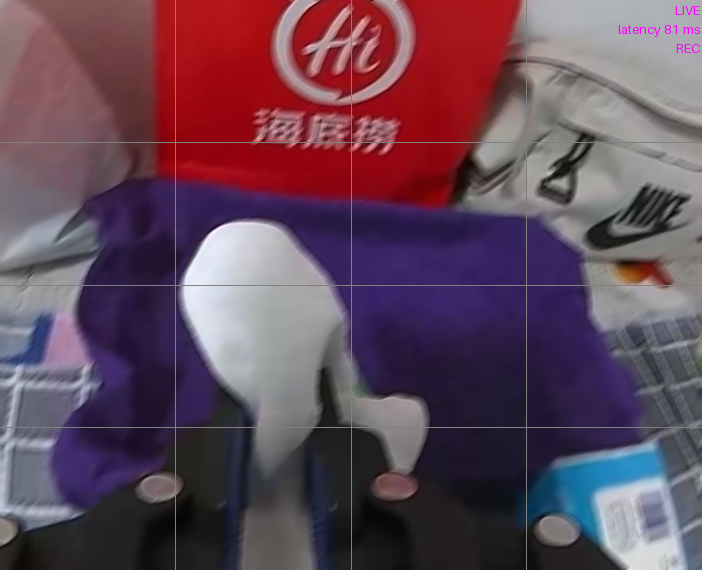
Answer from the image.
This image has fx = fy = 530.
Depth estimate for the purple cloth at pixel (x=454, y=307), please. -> approximately 0.390 m
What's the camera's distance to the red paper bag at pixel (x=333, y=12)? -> approximately 0.278 m
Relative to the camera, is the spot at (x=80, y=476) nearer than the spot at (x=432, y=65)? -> yes
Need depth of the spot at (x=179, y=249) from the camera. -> approximately 0.351 m
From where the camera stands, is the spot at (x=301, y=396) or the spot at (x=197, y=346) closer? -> the spot at (x=301, y=396)
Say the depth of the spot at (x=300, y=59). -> approximately 0.298 m
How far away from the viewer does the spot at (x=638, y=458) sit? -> approximately 0.274 m
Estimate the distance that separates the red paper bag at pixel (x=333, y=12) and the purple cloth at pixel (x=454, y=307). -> approximately 0.222 m
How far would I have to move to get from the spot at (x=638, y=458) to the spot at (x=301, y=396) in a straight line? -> approximately 0.261 m
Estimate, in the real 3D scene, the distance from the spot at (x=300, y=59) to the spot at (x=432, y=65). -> approximately 0.086 m
